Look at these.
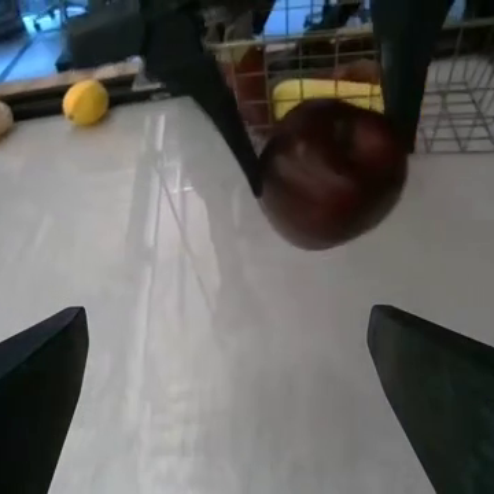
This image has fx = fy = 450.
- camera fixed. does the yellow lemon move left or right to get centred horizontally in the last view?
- right
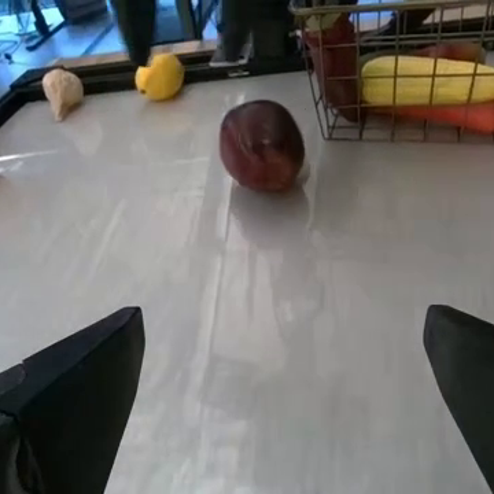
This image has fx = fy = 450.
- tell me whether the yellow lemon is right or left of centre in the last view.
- left
